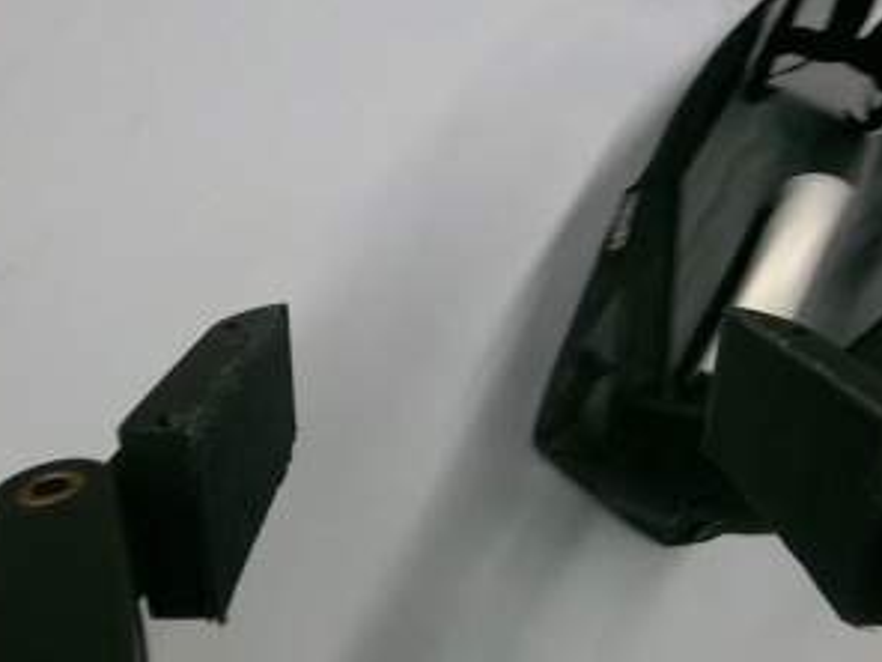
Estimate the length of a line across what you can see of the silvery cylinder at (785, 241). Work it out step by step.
Actual span: about 2.2 cm
Edge pixels: (763, 231), (822, 258)
Span in pixels = sqrt((822 - 763)^2 + (258 - 231)^2) = 65 px
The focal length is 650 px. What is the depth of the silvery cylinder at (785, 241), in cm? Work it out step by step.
Depth = focal length * actual span / span in pixels = 650 * 2.2 / 65 = 22.0 cm
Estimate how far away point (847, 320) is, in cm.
22.3
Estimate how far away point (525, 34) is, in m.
0.29
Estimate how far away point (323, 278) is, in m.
0.24
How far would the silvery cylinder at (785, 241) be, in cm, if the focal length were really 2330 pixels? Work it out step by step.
Depth = focal length * actual span / span in pixels = 2330 * 2.2 / 65 = 78.9 cm
